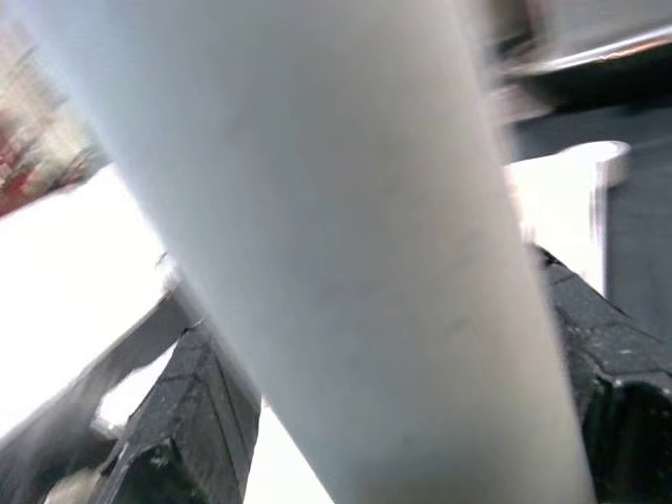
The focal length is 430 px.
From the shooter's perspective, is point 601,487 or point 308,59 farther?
point 601,487

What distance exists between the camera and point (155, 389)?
0.217ft

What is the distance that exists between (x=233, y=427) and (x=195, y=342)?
1.6 cm

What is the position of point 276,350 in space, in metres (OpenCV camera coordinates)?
(-0.007, 0.013, 0.051)

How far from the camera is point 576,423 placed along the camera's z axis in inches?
2.41

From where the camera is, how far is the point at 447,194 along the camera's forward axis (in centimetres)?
4.8

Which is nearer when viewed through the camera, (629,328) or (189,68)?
(189,68)

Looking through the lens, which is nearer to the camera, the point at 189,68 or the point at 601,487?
the point at 189,68

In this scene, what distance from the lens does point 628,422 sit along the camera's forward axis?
5.6cm

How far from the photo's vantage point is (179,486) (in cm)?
6.0

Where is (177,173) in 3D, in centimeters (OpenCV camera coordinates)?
(-1.7, -0.8, 4.5)

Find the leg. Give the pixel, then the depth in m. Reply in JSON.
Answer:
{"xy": [347, 243], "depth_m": 0.045}

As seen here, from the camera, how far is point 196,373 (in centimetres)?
6.7

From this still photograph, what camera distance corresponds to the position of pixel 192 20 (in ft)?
0.12

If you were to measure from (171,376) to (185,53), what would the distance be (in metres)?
0.05

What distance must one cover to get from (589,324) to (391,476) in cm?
3.7

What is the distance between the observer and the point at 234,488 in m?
0.07
